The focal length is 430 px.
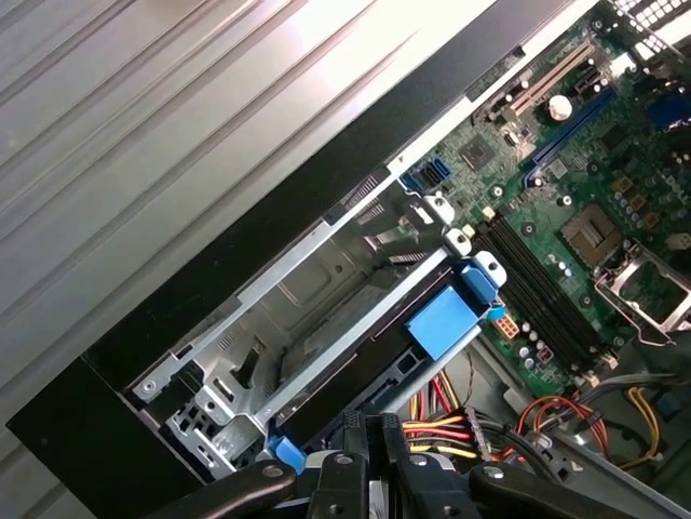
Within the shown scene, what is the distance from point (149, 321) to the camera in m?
0.151

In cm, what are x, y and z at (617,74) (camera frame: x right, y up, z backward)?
(22.1, 15.5, -34.3)

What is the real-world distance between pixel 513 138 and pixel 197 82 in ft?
0.810

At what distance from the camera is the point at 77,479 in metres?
0.148

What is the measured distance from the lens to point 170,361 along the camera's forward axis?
15.8cm

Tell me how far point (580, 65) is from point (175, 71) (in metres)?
0.315

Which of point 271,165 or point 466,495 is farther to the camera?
point 271,165

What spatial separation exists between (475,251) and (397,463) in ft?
0.775

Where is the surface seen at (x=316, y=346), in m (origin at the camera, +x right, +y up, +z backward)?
(-0.017, -0.047, -0.250)

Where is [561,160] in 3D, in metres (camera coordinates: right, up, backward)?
(0.172, 0.083, -0.337)

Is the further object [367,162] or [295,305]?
[295,305]

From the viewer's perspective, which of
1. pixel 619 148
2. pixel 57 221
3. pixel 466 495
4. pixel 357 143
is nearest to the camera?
pixel 466 495

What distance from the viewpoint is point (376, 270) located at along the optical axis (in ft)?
1.067

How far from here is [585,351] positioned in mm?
332

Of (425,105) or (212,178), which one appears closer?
(425,105)

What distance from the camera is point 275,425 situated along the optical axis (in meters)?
0.177

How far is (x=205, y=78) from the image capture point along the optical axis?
32.5 centimetres

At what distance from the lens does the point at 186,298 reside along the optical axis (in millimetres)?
152

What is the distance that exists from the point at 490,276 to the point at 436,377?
0.449 feet

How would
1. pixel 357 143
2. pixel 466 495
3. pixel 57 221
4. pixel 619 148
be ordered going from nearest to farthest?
pixel 466 495, pixel 357 143, pixel 57 221, pixel 619 148

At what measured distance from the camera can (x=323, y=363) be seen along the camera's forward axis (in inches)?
7.01

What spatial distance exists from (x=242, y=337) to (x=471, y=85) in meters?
0.198

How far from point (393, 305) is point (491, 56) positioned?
10.7 centimetres
